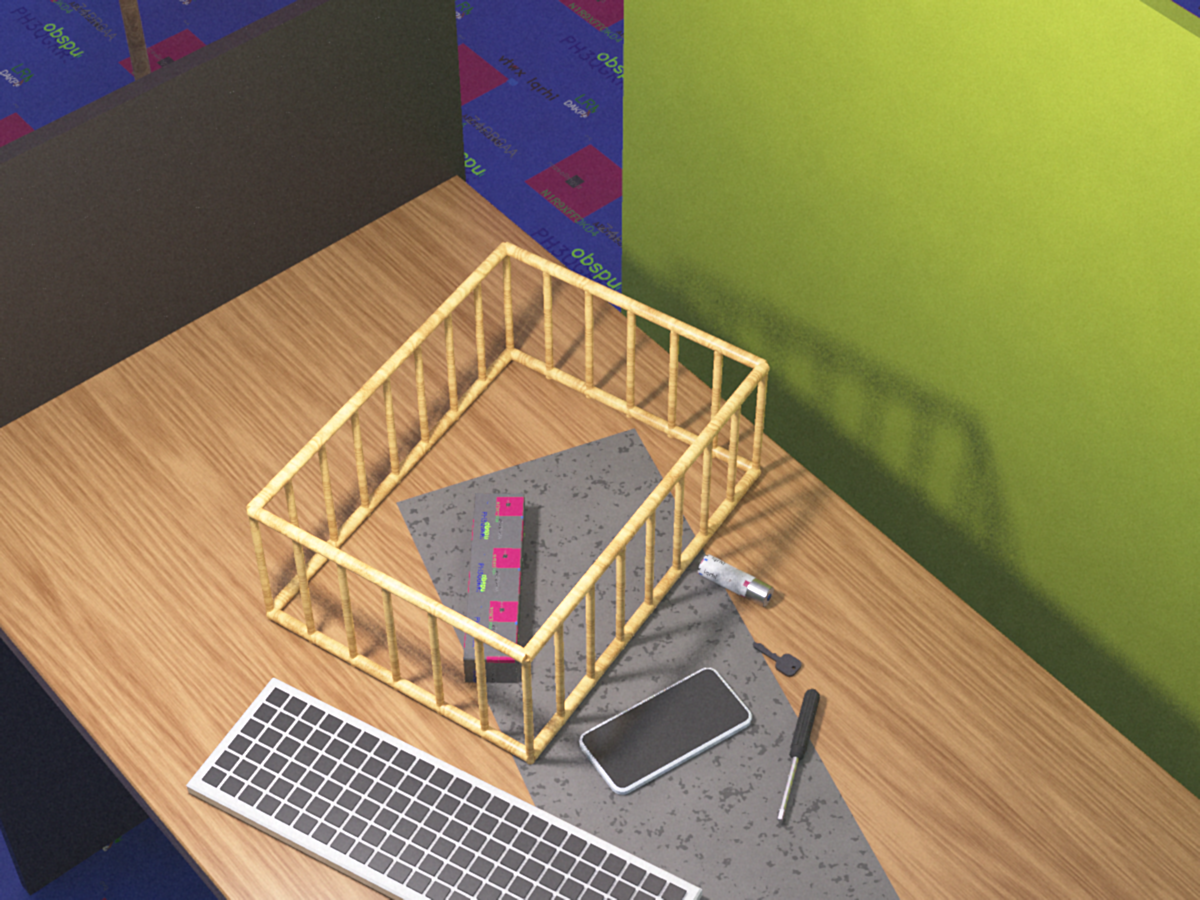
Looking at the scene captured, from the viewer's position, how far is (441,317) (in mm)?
2112

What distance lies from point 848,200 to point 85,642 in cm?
90.6

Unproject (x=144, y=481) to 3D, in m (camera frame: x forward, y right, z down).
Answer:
(2.188, -0.441, 0.030)

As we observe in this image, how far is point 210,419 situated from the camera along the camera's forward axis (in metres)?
2.24

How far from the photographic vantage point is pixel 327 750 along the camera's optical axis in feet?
6.45

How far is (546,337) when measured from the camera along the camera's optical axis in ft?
7.32

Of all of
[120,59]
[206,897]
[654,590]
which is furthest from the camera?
[120,59]

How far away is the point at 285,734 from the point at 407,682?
0.386 feet

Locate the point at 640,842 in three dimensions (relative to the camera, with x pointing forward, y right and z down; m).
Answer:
(1.925, 0.034, 0.334)

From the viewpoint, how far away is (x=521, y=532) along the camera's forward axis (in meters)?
2.10

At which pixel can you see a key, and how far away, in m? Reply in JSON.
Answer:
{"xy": [782, 661], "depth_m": 2.044}

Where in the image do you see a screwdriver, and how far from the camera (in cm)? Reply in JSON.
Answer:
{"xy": [800, 741], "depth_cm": 197.6}

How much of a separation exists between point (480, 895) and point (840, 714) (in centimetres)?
36.7

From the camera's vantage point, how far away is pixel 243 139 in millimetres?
2218

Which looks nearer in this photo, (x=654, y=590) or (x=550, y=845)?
(x=550, y=845)

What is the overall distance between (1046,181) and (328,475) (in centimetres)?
71.8

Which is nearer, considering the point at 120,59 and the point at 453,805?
the point at 453,805

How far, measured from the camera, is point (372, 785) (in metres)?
1.95

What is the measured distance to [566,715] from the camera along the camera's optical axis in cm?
199.7
